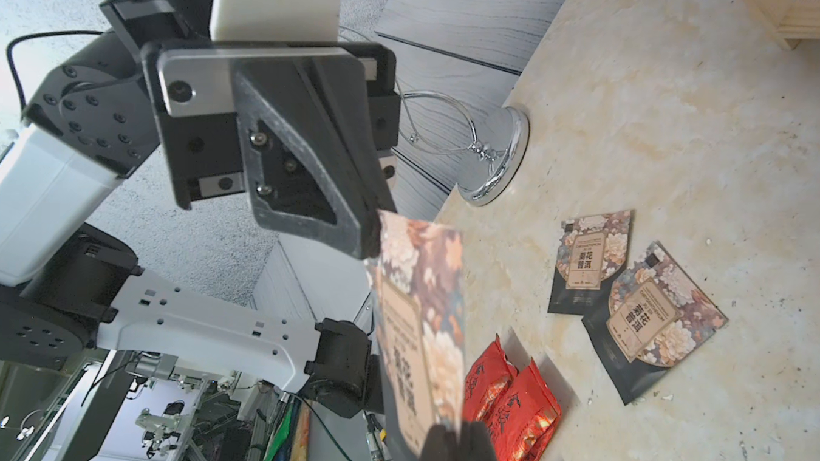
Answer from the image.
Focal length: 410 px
Depth-wise, of the red tea bag near <492, 374> and the beige label near <645, 313>, the nearer is the beige label.
In the real world, the longest dimension of the beige label near <645, 313> is about 49 millimeters.
